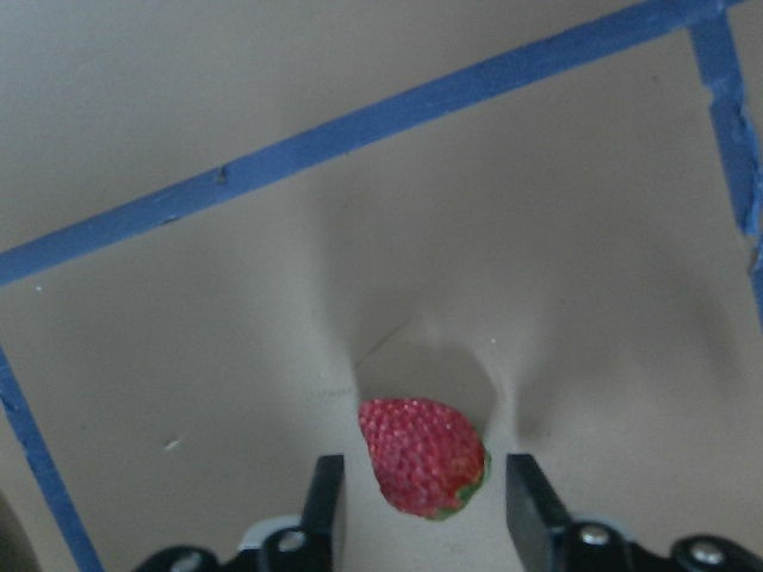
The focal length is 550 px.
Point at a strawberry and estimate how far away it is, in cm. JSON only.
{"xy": [430, 459], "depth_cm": 14.9}
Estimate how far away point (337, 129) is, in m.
0.158
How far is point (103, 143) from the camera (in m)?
0.168
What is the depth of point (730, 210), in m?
0.150
